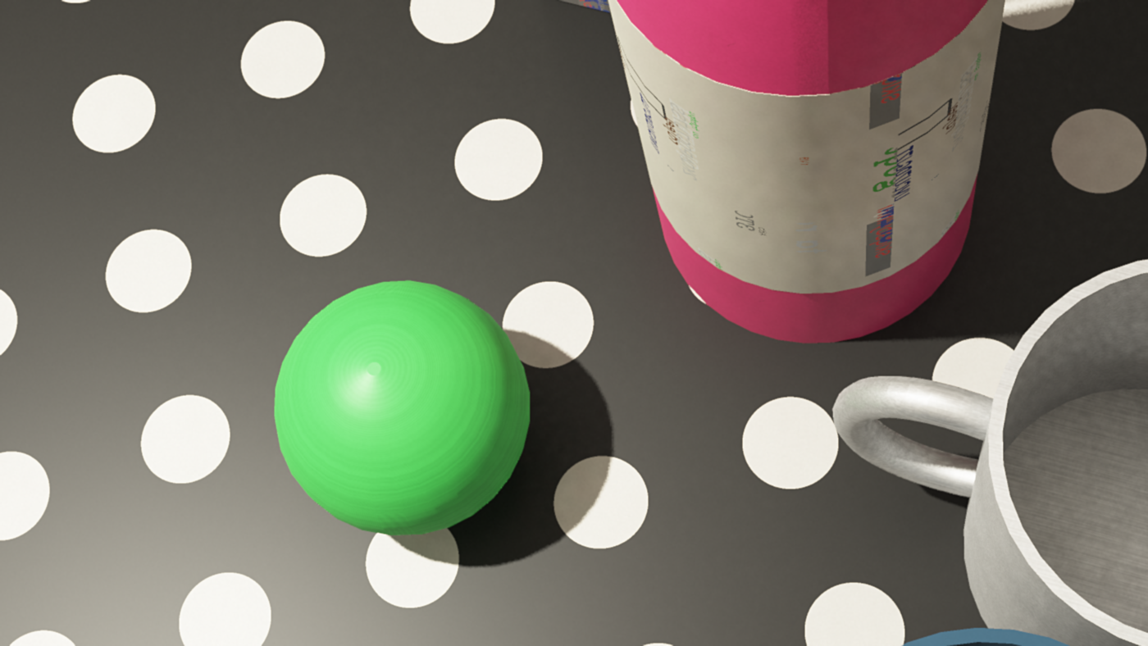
<question>At what distance from the camera does the mug at (1048, 463) appear?
Options: 94 centimeters | 318 centimeters | 51 centimeters | 173 centimeters</question>
<answer>51 centimeters</answer>
<question>please estimate depth for the ball at (402, 408)
Options: 48 centimeters | 10 centimeters | 22 centimeters</question>
<answer>48 centimeters</answer>
<question>Give me the range from the camera to the surface at (245, 282).
Options: 56 centimeters | 95 centimeters | 160 centimeters | 33 centimeters</question>
<answer>56 centimeters</answer>
<question>Guess how far the surface at (599, 9) is from the lens.
Options: 58 centimeters | 37 centimeters</question>
<answer>58 centimeters</answer>
<question>Check whether the distance from the camera to the surface at (702, 276) exceeds 35 centimeters.
Options: No | Yes</question>
<answer>Yes</answer>
<question>Which one is farther, camera-wise: the surface at (5, 517) or the surface at (999, 634)?
Options: the surface at (999, 634) | the surface at (5, 517)</question>
<answer>the surface at (5, 517)</answer>
<question>What depth would a depth sensor at the camera report for the surface at (1146, 308)?
Options: 21 centimeters | 46 centimeters | 10 centimeters | 99 centimeters</question>
<answer>46 centimeters</answer>
<question>How far from the surface at (292, 379) is the surface at (702, 276)?
Options: 23 centimeters | 11 centimeters</question>
<answer>11 centimeters</answer>
